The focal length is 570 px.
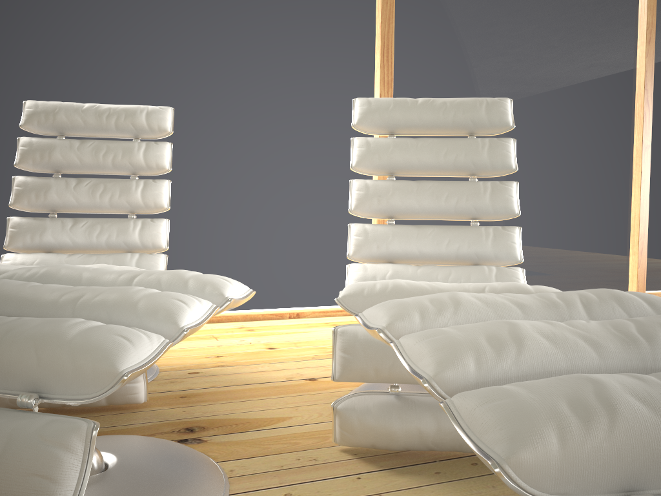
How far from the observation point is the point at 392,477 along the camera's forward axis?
121 centimetres

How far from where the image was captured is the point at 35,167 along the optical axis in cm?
215

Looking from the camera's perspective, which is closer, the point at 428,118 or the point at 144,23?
the point at 428,118

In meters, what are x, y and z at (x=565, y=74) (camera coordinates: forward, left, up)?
(3.49, -1.43, 0.95)

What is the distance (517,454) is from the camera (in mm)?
505

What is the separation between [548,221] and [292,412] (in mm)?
2455

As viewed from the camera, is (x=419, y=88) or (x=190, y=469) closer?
(x=190, y=469)

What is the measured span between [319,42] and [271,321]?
1441mm

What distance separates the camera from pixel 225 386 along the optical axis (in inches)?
71.2

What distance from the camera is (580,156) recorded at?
11.7 feet

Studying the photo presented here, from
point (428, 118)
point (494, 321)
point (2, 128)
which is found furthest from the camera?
point (2, 128)

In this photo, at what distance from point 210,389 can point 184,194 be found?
3.99 ft

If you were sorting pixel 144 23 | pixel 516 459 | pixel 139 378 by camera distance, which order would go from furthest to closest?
pixel 144 23 > pixel 139 378 > pixel 516 459

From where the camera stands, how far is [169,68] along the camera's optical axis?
2689mm

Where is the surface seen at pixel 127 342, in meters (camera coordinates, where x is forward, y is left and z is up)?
(0.80, 0.28, -0.16)

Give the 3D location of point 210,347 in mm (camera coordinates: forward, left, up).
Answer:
(2300, 481, -470)

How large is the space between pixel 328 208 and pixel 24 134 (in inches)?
57.1

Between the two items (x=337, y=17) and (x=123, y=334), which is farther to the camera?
(x=337, y=17)

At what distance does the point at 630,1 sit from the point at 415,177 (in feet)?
6.31

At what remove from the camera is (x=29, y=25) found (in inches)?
97.6

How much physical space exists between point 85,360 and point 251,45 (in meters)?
2.32

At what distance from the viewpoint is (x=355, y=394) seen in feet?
4.32

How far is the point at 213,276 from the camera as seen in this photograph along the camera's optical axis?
1.13 metres
